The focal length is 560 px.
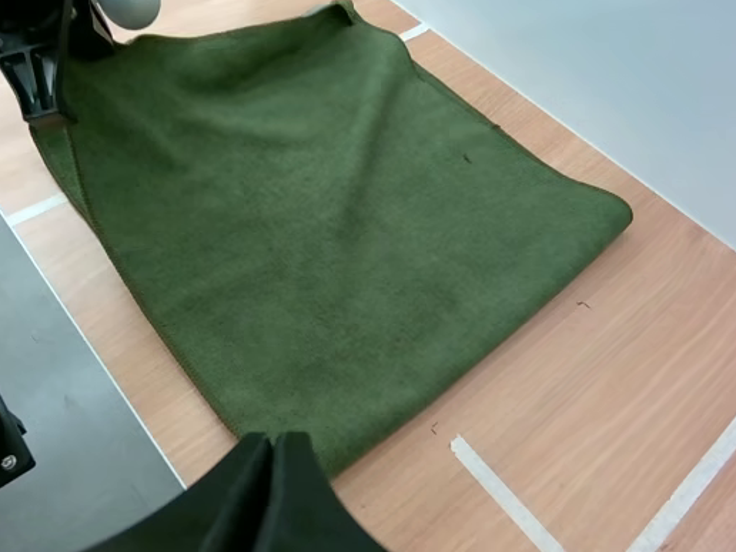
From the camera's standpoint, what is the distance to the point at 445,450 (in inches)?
13.46

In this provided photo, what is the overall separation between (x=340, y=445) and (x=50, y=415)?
3.161ft

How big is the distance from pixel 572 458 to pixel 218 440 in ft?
0.727

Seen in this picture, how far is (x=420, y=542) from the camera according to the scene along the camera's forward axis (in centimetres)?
30.9

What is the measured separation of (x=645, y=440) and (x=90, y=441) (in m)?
1.002

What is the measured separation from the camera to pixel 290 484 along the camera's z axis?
8.8 centimetres

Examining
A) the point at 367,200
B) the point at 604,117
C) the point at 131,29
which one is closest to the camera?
the point at 131,29

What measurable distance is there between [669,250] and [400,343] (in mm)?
248

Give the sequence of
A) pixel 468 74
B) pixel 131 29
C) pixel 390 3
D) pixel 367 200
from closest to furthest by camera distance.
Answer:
pixel 131 29 < pixel 367 200 < pixel 468 74 < pixel 390 3

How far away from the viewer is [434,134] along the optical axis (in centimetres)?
49.8

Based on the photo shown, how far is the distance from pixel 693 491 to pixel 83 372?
109.4 cm

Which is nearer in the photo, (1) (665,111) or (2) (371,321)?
(2) (371,321)

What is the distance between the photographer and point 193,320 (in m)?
0.365

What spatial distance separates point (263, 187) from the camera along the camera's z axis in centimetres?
43.7

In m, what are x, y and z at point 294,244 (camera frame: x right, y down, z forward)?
(-0.054, -0.023, 0.408)

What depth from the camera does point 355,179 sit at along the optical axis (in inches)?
17.79

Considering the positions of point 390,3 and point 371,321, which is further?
point 390,3

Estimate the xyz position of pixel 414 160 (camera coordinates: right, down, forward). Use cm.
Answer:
(3.9, -9.7, 47.7)

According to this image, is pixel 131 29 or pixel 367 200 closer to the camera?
pixel 131 29

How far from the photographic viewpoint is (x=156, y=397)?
33.8 centimetres

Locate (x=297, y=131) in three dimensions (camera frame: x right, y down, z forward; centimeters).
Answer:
(-6.1, -12.3, 47.8)

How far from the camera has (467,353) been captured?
14.78 inches

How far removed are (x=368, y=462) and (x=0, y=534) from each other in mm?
944
